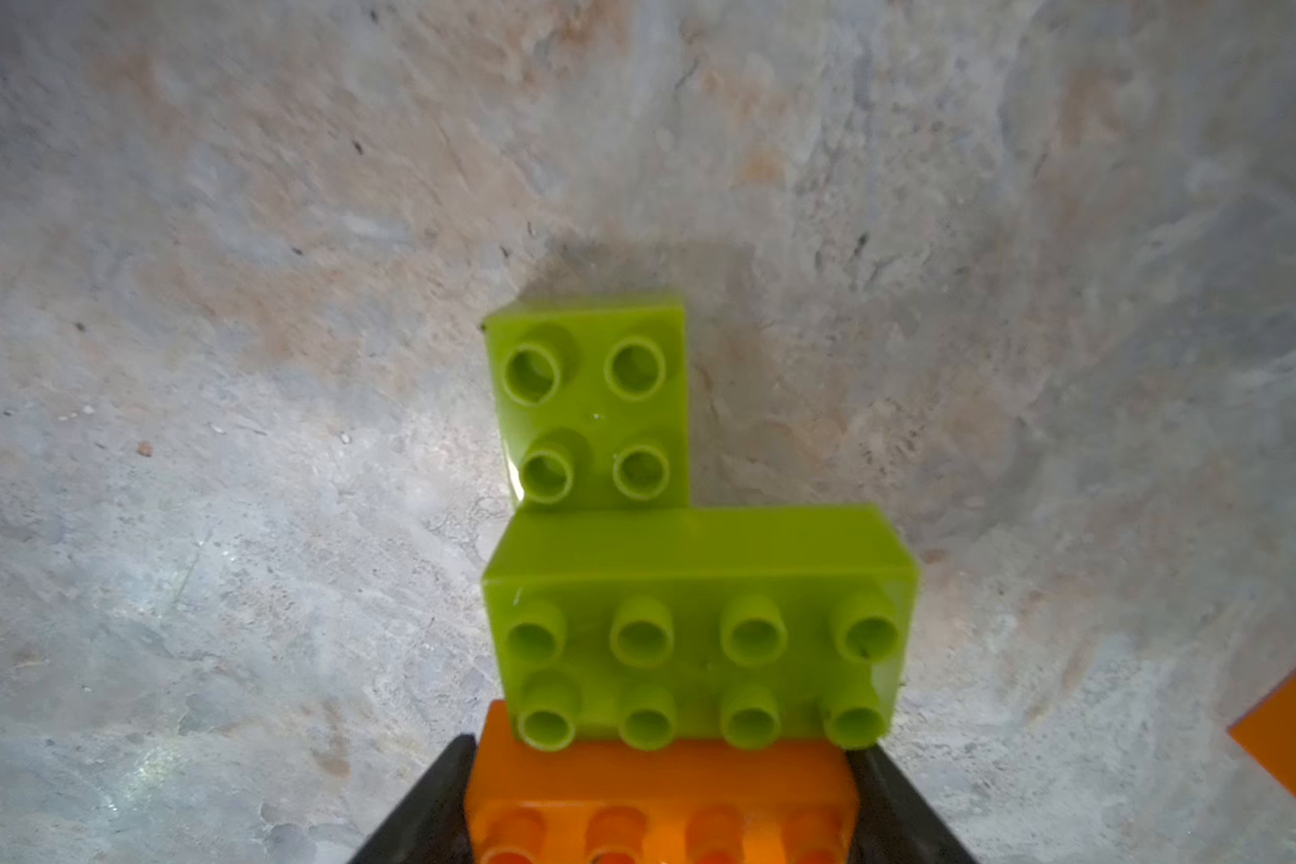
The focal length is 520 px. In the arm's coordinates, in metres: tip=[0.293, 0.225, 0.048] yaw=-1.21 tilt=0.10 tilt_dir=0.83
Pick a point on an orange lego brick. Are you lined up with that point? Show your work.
Orange lego brick: pixel (659, 820)
Going straight down, the gripper lands at: (655, 755)
Error right in the picture ≈ 0.001 m
Error up in the picture ≈ 0.006 m (measured parallel to the ground, though from here the point appears below the landing spot)
Picture right, in the arm's axes = (cos(yaw), sin(yaw)) = (cos(-1.21), sin(-1.21)) = (0.353, -0.936)
Picture up, in the arm's axes = (-sin(yaw), cos(yaw)) = (0.936, 0.353)
Move = error right × picture right + error up × picture up = 0.001 × (0.353, -0.936) + 0.006 × (0.936, 0.353) = (0.006, 0.001) m
Goal = tip + move = (0.293, 0.225) + (0.006, 0.001) = (0.299, 0.226) m
Length of the move = √(0.006² + 0.001²) = 0.006 m
Lined up (within 0.02 m)? 0.006 < 0.02, so yes
